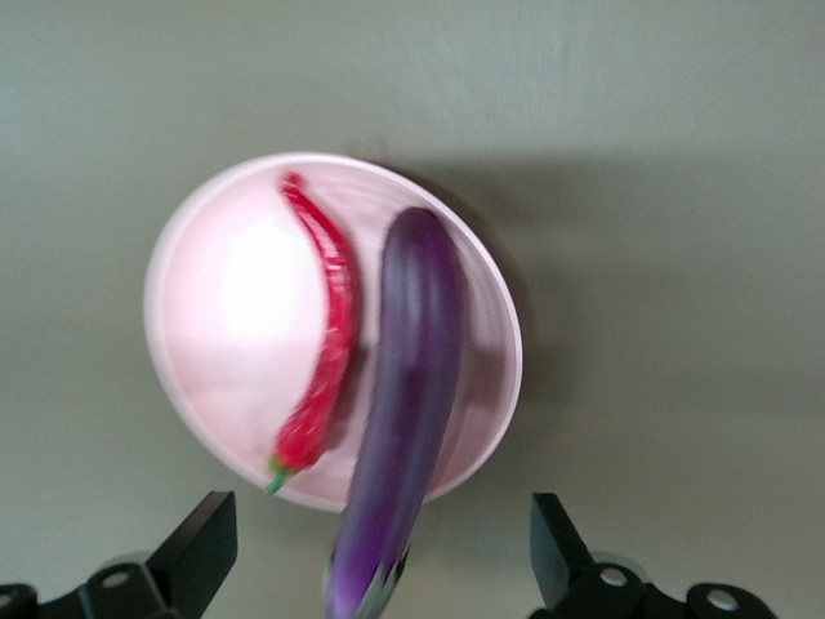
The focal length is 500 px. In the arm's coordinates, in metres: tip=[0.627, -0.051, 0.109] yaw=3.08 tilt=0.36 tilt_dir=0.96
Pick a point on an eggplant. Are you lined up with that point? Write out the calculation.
Eggplant: pixel (401, 401)
Going straight down, the gripper lands at: (420, 400)
Gap right in the picture ≈ -0.009 m
Gap up in the picture ≈ -0.001 m
Picture right, in the arm's axes = (cos(yaw), sin(yaw)) = (cos(3.08), sin(3.08)) = (-0.998, 0.062)
Picture up, in the arm's axes = (-sin(yaw), cos(yaw)) = (-0.062, -0.998)
Move = gap right * picture right + gap up * picture up = -0.009 * (-0.998, 0.062) + (-0.001) * (-0.062, -0.998) = (0.009, 0.000) m
Goal = tip + move = (0.627, -0.051) + (0.009, 0.000) = (0.636, -0.051) m
Distance to move = sqrt(0.009^2 + 0.000^2) = 0.009 m
Lined up (within 0.02 m)? 0.009 < 0.02, so yes
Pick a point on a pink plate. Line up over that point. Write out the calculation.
Pink plate: pixel (206, 311)
Going straight down, the gripper lands at: (420, 400)
Gap right in the picture ≈ -0.129 m
Gap up in the picture ≈ 0.018 m
Picture right, in the arm's axes = (cos(yaw), sin(yaw)) = (cos(3.08), sin(3.08)) = (-0.998, 0.062)
Picture up, in the arm's axes = (-sin(yaw), cos(yaw)) = (-0.062, -0.998)
Move = gap right * picture right + gap up * picture up = -0.129 * (-0.998, 0.062) + 0.018 * (-0.062, -0.998) = (0.128, -0.026) m
Goal = tip + move = (0.627, -0.051) + (0.128, -0.026) = (0.755, -0.077) m
Distance to move = sqrt(0.128^2 + (-0.026)^2) = 0.131 m
Lined up already (within 0.02 m)? 0.131 >= 0.02, so no
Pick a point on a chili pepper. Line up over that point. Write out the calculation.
Chili pepper: pixel (326, 350)
Going straight down, the gripper lands at: (420, 400)
Gap right in the picture ≈ -0.061 m
Gap up in the picture ≈ -0.001 m
Picture right, in the arm's axes = (cos(yaw), sin(yaw)) = (cos(3.08), sin(3.08)) = (-0.998, 0.062)
Picture up, in the arm's axes = (-sin(yaw), cos(yaw)) = (-0.062, -0.998)
Move = gap right * picture right + gap up * picture up = -0.061 * (-0.998, 0.062) + (-0.001) * (-0.062, -0.998) = (0.061, -0.003) m
Goal = tip + move = (0.627, -0.051) + (0.061, -0.003) = (0.688, -0.054) m
Distance to move = sqrt(0.061^2 + (-0.003)^2) = 0.061 m
Lined up already (within 0.02 m)? 0.061 >= 0.02, so no
